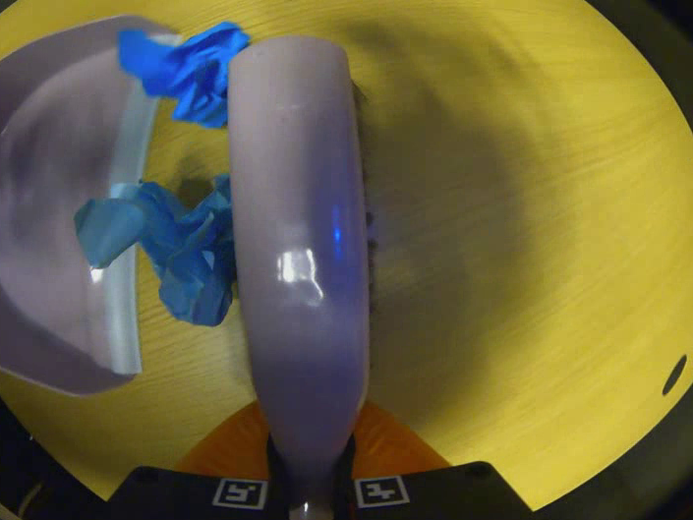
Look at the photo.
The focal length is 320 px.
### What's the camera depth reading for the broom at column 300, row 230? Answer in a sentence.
The distance from the camera to the broom at column 300, row 230 is 73 millimeters.

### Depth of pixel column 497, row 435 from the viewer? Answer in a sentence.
Along the camera's viewing axis, pixel column 497, row 435 is 142 millimeters out.

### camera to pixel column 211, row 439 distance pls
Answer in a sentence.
The camera sees pixel column 211, row 439 at a depth of 82 millimeters.

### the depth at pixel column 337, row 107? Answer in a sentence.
Along the camera's viewing axis, pixel column 337, row 107 is 75 millimeters out.

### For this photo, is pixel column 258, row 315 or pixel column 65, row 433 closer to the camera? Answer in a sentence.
Depth-wise, of pixel column 258, row 315 and pixel column 65, row 433, the nearer is pixel column 258, row 315.

